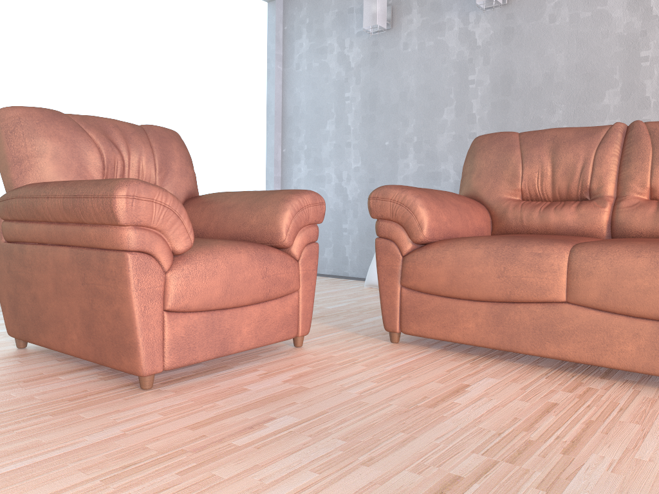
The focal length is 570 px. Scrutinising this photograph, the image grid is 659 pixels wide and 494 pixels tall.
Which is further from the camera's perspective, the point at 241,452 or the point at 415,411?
the point at 415,411

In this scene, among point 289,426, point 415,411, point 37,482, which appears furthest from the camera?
point 415,411

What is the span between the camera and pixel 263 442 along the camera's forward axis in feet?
4.36

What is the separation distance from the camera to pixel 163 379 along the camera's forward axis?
1.80 m

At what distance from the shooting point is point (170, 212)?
1.69m

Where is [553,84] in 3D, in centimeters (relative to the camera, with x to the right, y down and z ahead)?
(140, -102, 358)

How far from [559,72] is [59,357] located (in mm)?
3205

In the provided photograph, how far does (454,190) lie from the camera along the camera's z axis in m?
4.02

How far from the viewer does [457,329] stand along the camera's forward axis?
215 cm

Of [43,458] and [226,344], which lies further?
[226,344]

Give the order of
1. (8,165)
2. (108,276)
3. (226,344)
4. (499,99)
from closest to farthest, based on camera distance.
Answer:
(108,276)
(226,344)
(8,165)
(499,99)

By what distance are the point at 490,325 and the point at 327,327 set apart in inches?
32.9

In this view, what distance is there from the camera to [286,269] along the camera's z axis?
2099 millimetres

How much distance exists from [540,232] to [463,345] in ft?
2.08

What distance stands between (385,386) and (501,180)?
4.56ft

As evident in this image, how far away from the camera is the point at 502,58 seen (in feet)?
12.4

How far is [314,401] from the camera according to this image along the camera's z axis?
5.33 ft

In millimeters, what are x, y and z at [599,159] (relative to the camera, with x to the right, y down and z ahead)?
(1180, -381, 2494)

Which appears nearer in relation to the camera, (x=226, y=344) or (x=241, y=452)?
(x=241, y=452)

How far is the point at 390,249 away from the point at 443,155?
1941 mm

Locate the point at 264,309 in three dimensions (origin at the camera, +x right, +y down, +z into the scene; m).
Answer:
(-0.23, 0.22, 2.05)

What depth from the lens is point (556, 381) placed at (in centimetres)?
185

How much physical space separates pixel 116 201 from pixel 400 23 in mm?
3275
